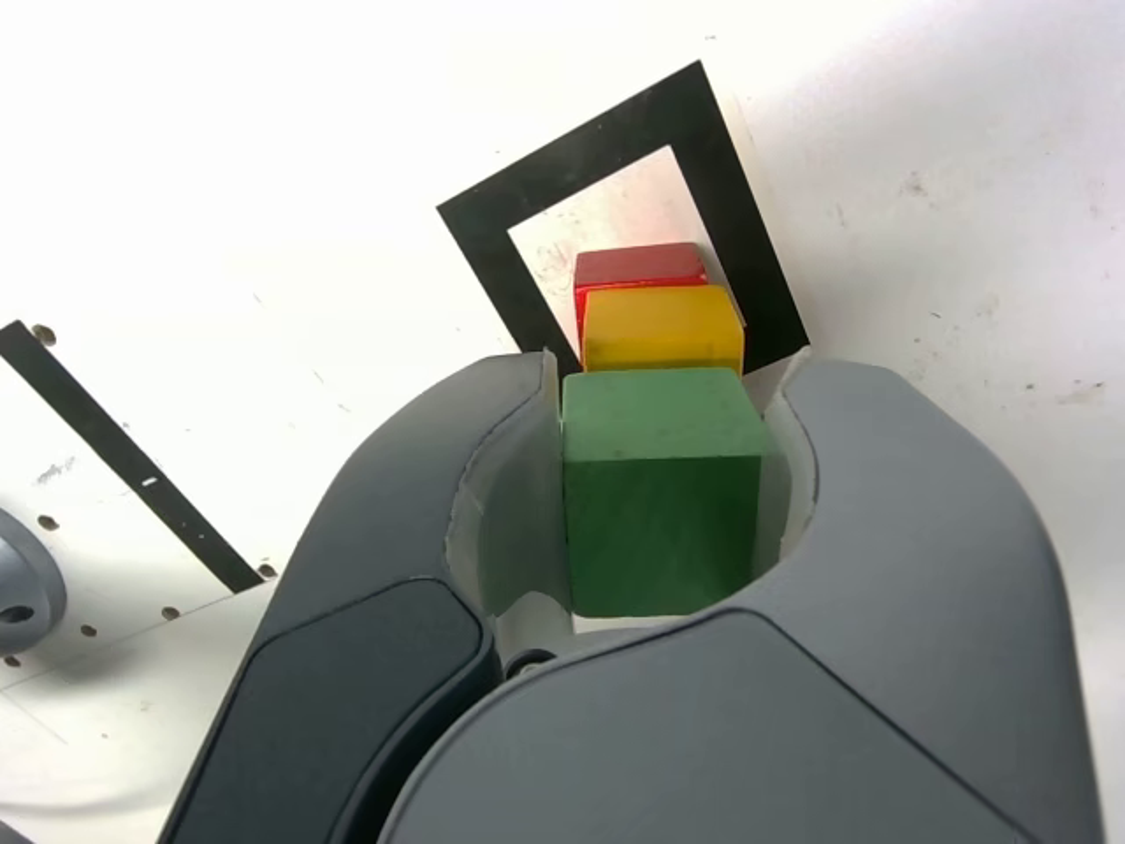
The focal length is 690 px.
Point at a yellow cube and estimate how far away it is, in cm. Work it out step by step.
Location: (700, 315)
Opposite edges: (586, 326), (743, 330)
Apparent span = sqrt((743 - 586)**2 + (330 - 326)**2) = 157 px
Real span ~ 3.8 cm
Distance from the camera = focal length * real span / apparent span = 690 * 3.8 / 157 = 16.7 cm
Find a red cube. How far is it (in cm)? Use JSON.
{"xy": [670, 264], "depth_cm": 21.6}
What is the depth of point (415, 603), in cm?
7.3
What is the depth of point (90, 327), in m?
0.268
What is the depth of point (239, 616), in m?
0.340
